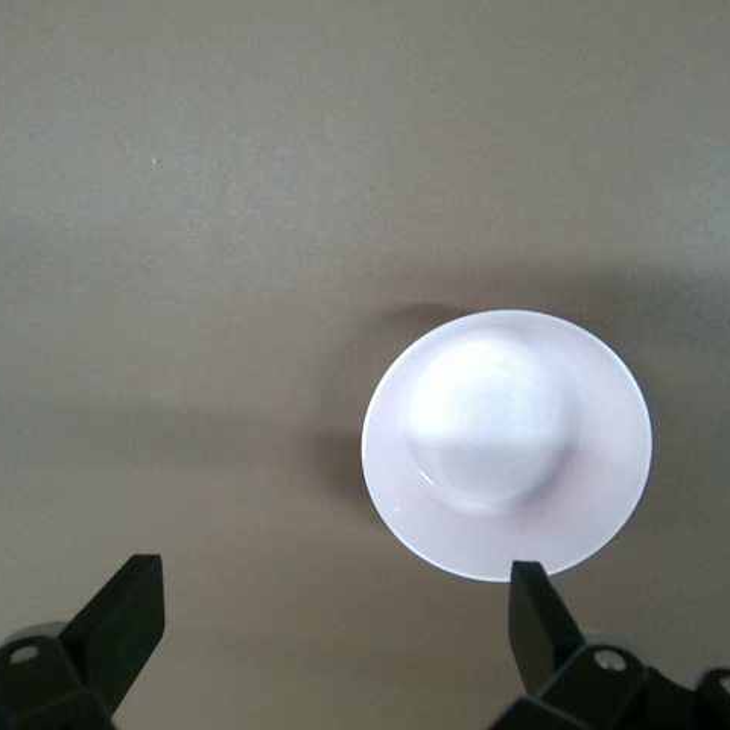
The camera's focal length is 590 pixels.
[INFO] gripper move toward the white bowl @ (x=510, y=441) (inches; use signs: + is right and down and forward): +3.0, -0.7, +5.0
